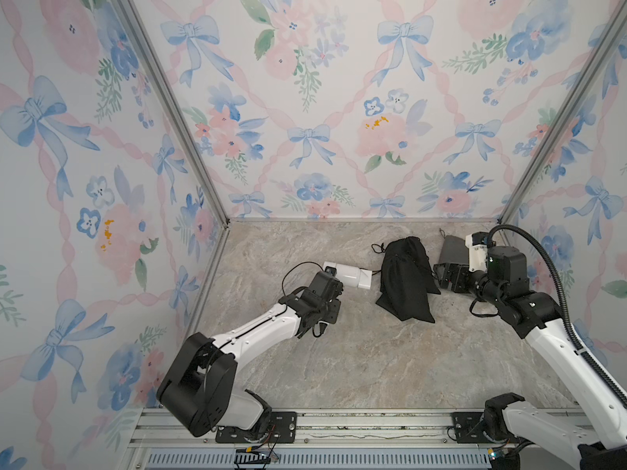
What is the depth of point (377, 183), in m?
1.122
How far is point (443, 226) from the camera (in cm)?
121.6
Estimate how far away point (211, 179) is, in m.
1.096
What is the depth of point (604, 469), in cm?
40.8
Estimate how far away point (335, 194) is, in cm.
117.3
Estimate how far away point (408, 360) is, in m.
0.869
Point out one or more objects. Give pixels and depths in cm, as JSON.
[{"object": "aluminium base rail", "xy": [291, 439], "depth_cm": 74.2}]
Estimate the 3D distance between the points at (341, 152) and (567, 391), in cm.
99.9
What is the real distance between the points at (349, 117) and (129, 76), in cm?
58.7
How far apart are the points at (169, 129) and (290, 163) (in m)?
0.381
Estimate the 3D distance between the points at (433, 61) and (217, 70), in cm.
60.6
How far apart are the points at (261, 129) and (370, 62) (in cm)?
39.4
